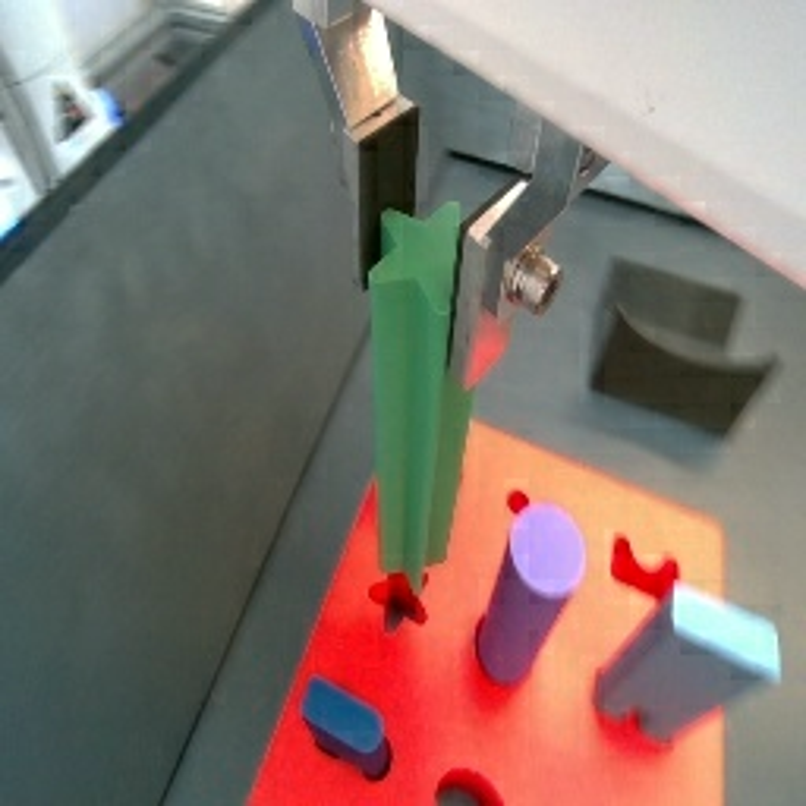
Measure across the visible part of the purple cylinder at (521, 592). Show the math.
Actual span ≈ 3.2 cm
Endpoints: (496, 584), (562, 605)
Span in pixels = √((562 - 496)² + (605 - 584)²) = 69 px
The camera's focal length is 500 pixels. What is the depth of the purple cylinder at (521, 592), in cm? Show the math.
Depth = focal length × actual span / span in pixels = 500 × 3.2 / 69 = 23.2 cm
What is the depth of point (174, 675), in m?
0.310
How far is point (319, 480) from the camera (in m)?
0.404
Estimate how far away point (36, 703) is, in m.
0.260
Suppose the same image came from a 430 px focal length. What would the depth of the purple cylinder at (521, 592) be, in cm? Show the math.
Depth = focal length × actual span / span in pixels = 430 × 3.2 / 69 = 19.9 cm
